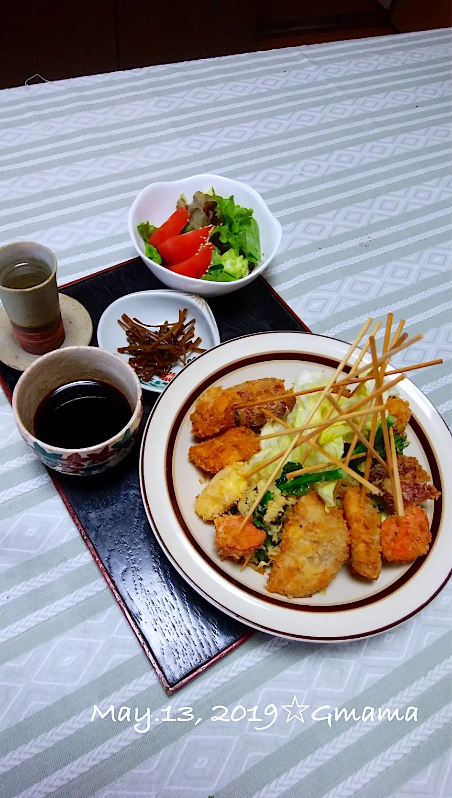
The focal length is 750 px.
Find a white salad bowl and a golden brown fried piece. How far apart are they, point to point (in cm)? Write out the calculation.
White salad bowl: pixel (167, 205), depth ≈ 73.2 cm
Golden brown fried piece: pixel (309, 549), depth ≈ 53.2 cm
Difference in the image plane ≈ 31.8 cm
Depth difference = 73.2 - 53.2 = 20.0 cm
Straight-line distance = √(difference in the image plane² + depth difference²) = √(31.8² + 20.0²) = 37.6 cm
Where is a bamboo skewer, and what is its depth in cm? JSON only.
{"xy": [308, 420], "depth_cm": 55.1}
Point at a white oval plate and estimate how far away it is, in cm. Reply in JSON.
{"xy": [156, 315], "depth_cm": 67.8}
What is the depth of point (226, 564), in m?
0.54
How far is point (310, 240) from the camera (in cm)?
78.9
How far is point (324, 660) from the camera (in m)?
0.54
